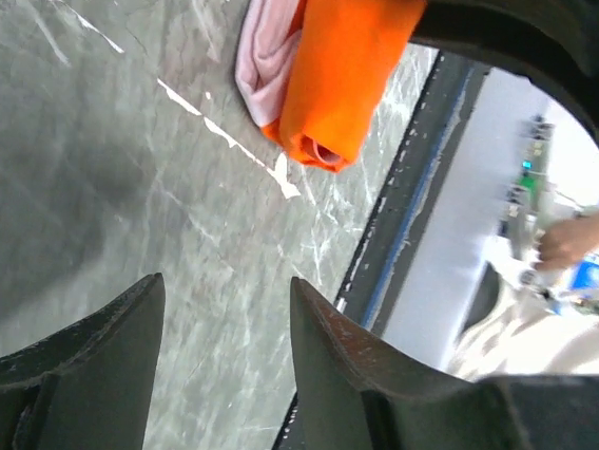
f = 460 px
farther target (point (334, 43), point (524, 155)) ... point (524, 155)
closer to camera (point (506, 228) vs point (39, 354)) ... point (39, 354)
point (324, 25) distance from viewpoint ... 17.7 cm
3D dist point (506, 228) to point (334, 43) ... 88.7 cm
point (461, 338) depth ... 105.8 cm
